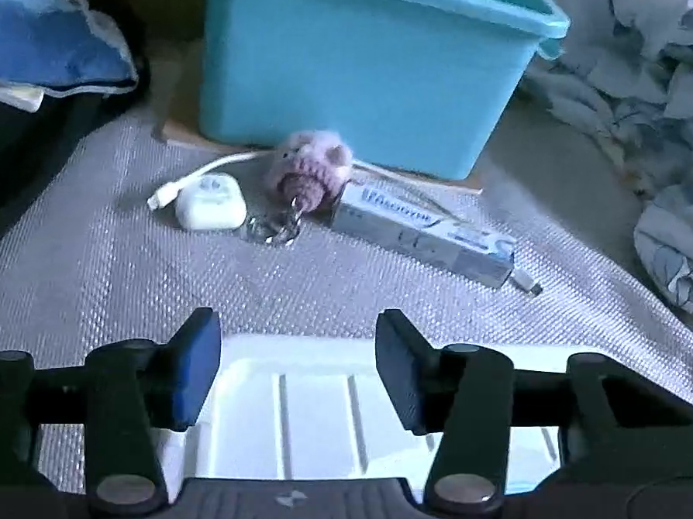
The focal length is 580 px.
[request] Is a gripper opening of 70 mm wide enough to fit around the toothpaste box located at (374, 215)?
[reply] yes
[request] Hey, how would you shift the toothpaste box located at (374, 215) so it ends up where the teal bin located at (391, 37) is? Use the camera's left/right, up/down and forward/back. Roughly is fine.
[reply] 13 mm right, 115 mm up and 5 mm forward
